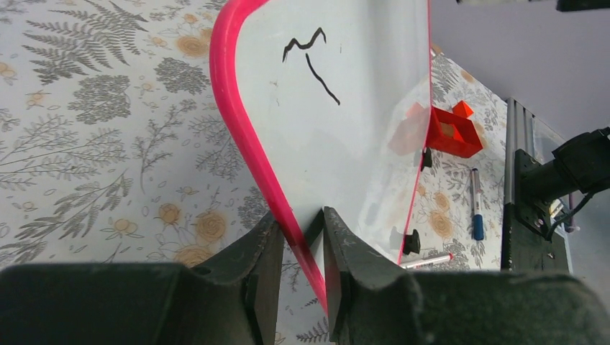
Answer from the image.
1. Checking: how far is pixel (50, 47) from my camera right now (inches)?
12.5 in
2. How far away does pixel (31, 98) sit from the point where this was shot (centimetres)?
28.3 cm
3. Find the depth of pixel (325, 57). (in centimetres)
13.3 cm
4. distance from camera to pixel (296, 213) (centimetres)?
12.3 cm
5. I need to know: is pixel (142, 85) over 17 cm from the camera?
yes
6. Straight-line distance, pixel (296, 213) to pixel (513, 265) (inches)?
17.9 in
